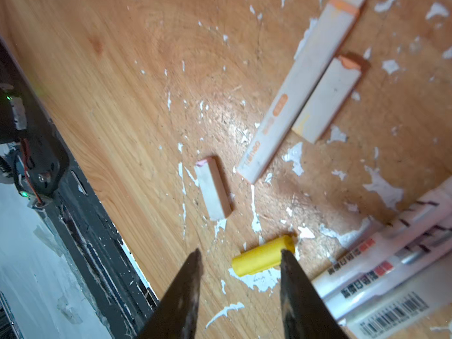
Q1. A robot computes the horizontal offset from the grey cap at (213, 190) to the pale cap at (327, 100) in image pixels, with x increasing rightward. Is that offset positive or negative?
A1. Positive.

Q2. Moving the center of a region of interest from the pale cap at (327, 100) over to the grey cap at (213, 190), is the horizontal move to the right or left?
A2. Left.

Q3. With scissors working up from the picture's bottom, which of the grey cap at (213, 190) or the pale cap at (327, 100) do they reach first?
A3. The grey cap.

